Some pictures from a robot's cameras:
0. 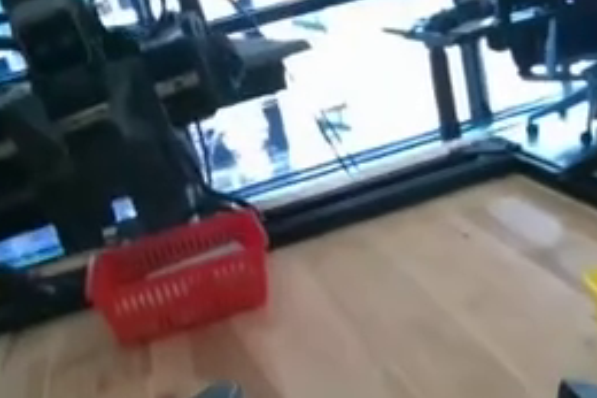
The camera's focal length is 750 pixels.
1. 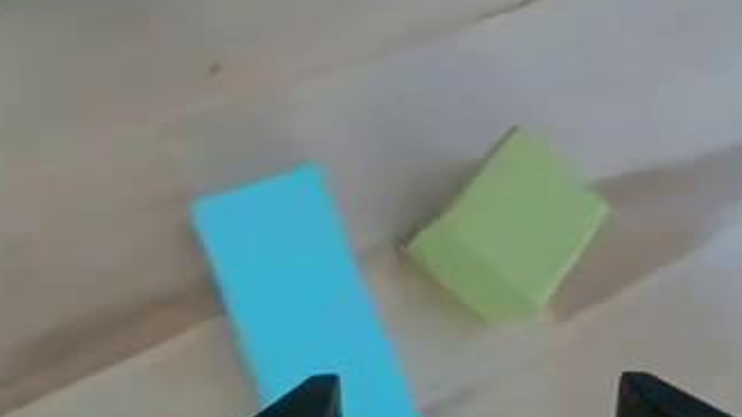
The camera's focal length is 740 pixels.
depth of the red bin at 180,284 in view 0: 61.5cm
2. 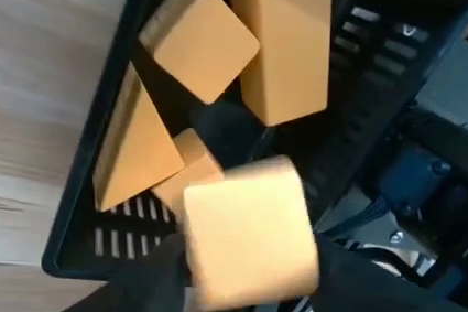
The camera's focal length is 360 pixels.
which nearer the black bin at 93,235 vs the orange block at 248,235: the orange block
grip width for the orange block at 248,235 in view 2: 3.2cm
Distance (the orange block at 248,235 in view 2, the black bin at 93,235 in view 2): 8.2cm
